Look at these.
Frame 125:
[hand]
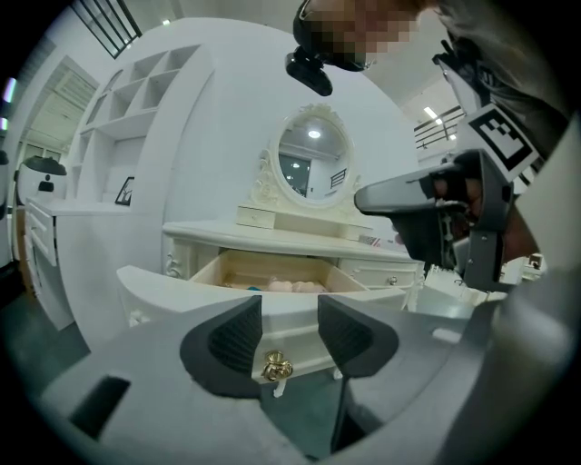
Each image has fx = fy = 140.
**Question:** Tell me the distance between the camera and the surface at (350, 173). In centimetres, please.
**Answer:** 77.5

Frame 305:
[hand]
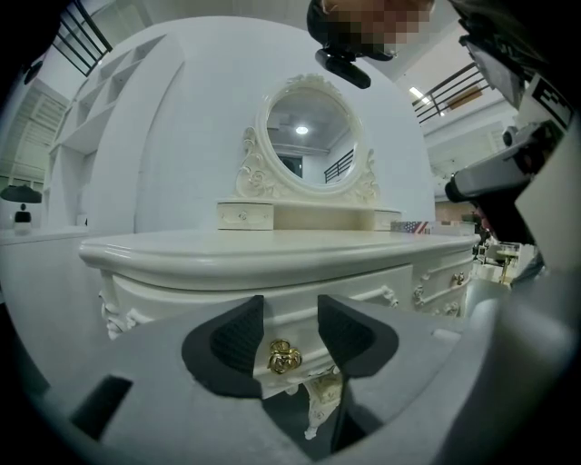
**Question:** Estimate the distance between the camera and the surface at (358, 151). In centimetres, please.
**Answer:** 59.0

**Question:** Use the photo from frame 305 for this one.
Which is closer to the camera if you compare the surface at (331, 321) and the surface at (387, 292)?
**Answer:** surface at (331, 321)

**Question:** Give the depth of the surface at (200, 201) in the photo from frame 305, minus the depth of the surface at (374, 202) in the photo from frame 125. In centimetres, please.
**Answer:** 35.7

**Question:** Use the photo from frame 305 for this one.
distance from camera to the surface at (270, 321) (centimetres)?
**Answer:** 10.0

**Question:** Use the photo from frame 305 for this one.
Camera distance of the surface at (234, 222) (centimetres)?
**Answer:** 37.5

